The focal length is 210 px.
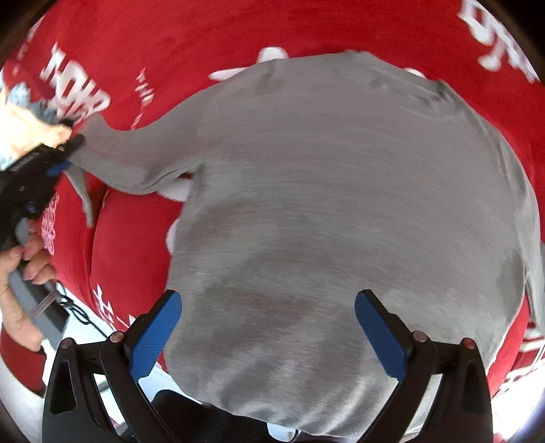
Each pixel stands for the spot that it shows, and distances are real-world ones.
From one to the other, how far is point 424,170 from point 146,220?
30.3 centimetres

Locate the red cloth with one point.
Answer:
[211,37]

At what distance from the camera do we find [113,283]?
0.24 meters

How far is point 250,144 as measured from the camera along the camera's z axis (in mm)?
181

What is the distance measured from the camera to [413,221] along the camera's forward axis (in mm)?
139

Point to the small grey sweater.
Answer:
[341,211]

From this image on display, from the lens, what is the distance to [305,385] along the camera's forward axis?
131mm

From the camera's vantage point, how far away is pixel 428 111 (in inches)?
5.83

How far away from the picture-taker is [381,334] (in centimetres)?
7.4

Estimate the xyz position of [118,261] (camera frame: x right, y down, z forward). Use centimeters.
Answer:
(-20.9, 4.1, 23.7)

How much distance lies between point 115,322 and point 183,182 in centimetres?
25.1

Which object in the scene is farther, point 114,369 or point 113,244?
point 113,244

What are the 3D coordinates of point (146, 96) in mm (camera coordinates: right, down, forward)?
(-231, -261, 290)

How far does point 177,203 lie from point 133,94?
0.32 meters

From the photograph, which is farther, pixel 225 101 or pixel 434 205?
pixel 225 101

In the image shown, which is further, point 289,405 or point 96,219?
point 96,219

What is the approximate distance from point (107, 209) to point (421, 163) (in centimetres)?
41.5

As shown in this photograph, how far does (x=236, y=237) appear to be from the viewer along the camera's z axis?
167 millimetres

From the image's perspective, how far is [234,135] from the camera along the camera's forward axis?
190 millimetres
